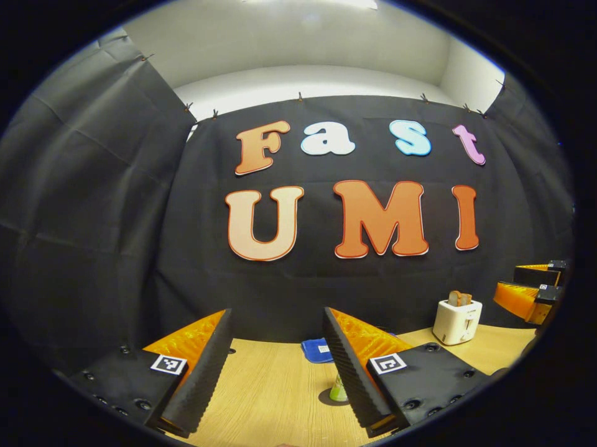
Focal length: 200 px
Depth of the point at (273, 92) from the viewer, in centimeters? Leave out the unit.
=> 108
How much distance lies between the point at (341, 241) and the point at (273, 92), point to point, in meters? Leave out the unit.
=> 1.21
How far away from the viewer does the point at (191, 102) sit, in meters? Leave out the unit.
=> 1.13
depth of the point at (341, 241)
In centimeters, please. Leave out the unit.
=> 63
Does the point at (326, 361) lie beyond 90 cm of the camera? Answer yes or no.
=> No
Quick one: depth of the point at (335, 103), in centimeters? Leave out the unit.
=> 90
